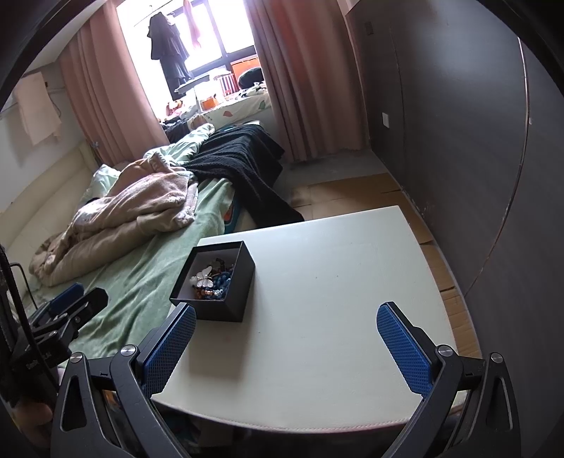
Give me the depth of point <258, 316>. In centimetres, please.
about 29.4 cm
Check whether point <416, 179> lies at a greater depth than point <361, 166>. Reply YES or NO.
NO
distance camera point <361, 394>
In centimetres, please.
about 18.0 cm
Point <361, 166> and point <438, 180>: distance? In centimetres, please.
about 78.7 cm
From the camera, how far is point <243, 137>? In centimetres, please.
about 104.4 cm
is point <438, 180> more distant from the lens than point <304, 286>
Reply YES or NO.
YES
